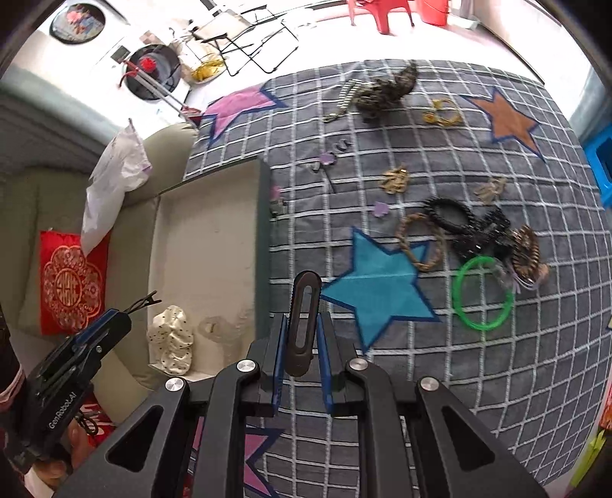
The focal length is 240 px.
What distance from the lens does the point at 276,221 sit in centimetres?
29.3

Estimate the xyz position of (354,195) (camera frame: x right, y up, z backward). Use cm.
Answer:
(6.5, 7.7, -26.5)

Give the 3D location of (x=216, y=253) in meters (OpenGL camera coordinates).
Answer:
(-0.115, 0.011, -0.312)

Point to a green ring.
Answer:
(483,293)

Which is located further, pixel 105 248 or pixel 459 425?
pixel 105 248

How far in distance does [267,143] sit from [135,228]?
486 millimetres

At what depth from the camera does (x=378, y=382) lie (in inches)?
2.52

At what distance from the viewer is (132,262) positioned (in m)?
0.537

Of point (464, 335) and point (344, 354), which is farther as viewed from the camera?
point (464, 335)

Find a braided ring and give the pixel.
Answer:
(421, 241)

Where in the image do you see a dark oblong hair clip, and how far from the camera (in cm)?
(304, 322), 12.7 cm

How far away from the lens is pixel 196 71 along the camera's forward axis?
145.8cm

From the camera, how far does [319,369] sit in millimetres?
240

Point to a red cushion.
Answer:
(71,284)

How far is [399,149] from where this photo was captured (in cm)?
25.5

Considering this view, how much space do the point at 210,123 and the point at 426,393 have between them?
511mm

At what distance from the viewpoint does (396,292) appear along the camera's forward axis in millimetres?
230

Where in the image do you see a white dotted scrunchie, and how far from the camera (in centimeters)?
(172, 337), 27.9 centimeters

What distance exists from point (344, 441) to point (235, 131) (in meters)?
0.495

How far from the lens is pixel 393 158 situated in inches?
10.04

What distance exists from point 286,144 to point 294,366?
29.9 centimetres

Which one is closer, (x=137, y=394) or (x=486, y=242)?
(x=486, y=242)
